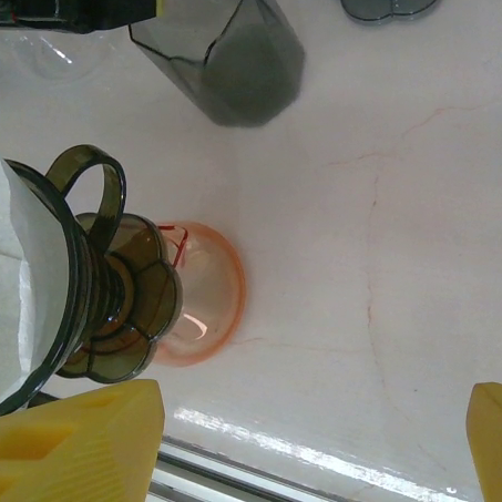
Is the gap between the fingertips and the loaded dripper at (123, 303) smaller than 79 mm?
no
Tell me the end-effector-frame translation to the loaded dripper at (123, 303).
99 mm to the left, 55 mm down, 119 mm forward
